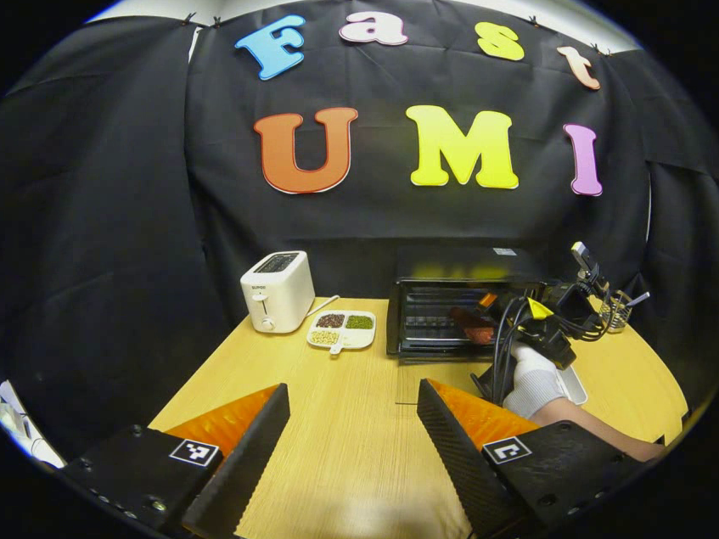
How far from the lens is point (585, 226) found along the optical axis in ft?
2.21

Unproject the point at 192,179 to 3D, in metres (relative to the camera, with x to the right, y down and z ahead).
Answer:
(-0.485, -0.300, 0.641)

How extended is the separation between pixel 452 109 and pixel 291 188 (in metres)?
0.54

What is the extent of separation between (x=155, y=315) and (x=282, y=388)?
2.195ft

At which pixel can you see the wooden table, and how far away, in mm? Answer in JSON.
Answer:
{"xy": [341, 439], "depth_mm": 321}

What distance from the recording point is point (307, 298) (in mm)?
666

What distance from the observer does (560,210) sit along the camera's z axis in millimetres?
670

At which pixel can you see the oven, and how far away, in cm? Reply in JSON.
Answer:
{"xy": [442, 317], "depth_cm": 55.0}

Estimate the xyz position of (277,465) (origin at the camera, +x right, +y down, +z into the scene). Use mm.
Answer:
(-112, 305, 265)

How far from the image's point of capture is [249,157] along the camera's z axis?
655mm

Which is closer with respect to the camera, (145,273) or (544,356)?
(544,356)

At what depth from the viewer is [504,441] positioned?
69 mm

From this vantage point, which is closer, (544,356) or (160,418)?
(544,356)

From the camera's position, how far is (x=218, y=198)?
0.68m

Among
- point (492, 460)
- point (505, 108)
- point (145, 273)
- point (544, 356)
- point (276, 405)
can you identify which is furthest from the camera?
point (505, 108)

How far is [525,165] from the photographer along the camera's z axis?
0.66 metres

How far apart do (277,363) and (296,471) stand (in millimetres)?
259

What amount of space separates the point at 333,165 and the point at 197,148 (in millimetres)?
411

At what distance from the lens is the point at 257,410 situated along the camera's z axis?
0.11 meters

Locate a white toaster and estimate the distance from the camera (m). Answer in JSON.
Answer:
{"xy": [278, 300], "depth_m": 0.539}
